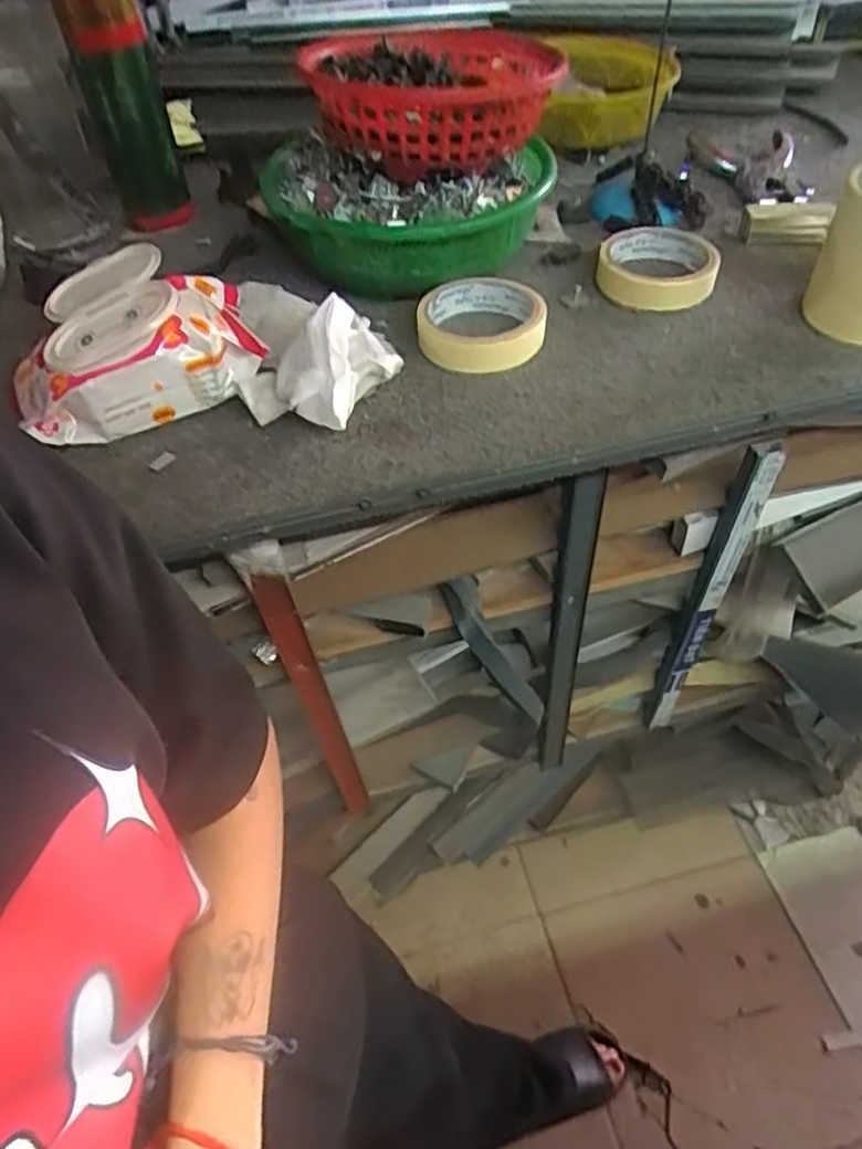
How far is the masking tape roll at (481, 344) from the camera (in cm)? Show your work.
Endpoints: (415, 323), (547, 323)
Real size ≈ 9.7 cm
Size in the image = 547 - 415 = 132 px
Focal length ≈ 730 px
Distance from the camera = focal length · real size / size in the image = 730 · 9.7 / 132 = 53.6 cm
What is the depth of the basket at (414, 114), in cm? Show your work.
Endpoints: (300, 76), (567, 62)
Real size ≈ 18.9 cm
Size in the image = √((567 - 300)² + (76 - 62)²) = 267 px
Distance from the camera = focal length · real size / size in the image = 730 · 18.9 / 267 = 51.7 cm
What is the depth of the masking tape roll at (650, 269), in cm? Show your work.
Endpoints: (595, 268), (720, 268)
Real size ≈ 9.9 cm
Size in the image = 720 - 595 = 125 px
Distance from the camera = focal length · real size / size in the image = 730 · 9.9 / 125 = 57.8 cm
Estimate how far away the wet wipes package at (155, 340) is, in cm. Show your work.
Endpoints: (20, 423), (265, 346)
Real size ≈ 17.1 cm
Size in the image = √((265 - 20)² + (423 - 346)²) = 257 px
Distance from the camera = focal length · real size / size in the image = 730 · 17.1 / 257 = 48.6 cm
